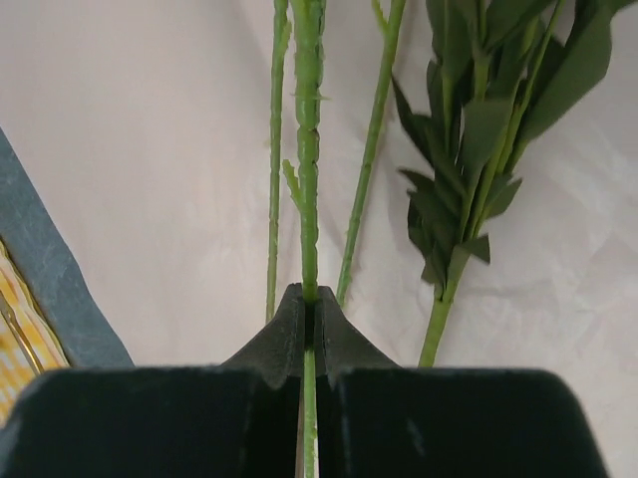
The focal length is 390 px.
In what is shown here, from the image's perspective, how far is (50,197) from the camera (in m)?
0.324

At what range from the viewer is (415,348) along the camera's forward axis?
211mm

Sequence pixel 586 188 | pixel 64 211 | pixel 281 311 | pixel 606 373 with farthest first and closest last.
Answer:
pixel 64 211
pixel 606 373
pixel 586 188
pixel 281 311

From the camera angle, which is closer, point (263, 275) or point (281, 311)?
point (281, 311)

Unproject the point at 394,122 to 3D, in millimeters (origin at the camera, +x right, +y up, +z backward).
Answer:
(34, 52, -171)

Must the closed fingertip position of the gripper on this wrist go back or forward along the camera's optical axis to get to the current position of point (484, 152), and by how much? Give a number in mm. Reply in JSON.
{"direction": "back", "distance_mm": 22}

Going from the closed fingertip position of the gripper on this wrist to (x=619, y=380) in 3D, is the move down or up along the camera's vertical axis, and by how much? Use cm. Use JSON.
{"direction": "down", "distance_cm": 4.1}

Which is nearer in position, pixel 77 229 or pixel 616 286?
pixel 616 286

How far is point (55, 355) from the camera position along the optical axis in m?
0.425

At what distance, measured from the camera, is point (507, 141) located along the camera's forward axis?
133mm

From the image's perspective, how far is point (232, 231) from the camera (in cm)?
24.1

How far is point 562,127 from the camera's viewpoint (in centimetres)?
14.5

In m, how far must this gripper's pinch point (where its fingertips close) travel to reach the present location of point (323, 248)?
0.067

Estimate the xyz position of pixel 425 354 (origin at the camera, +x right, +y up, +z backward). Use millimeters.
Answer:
(55, -58, -199)

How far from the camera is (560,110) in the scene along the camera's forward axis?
0.125 meters

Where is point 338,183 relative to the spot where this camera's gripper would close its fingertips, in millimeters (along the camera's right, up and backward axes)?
(13, 49, -47)

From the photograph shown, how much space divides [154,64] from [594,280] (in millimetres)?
248

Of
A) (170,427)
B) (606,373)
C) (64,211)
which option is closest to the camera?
(170,427)

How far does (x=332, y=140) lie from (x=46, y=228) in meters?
0.296

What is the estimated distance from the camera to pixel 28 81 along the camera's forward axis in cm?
28.2

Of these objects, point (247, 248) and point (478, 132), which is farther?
point (247, 248)

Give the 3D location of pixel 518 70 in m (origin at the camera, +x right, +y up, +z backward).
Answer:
(0.062, 0.052, -0.118)

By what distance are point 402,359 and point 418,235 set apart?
0.090m

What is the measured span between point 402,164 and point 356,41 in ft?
0.187

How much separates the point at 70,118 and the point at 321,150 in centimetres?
20.0

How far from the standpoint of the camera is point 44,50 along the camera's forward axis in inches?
10.31

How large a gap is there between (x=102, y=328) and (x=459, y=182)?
1.167ft
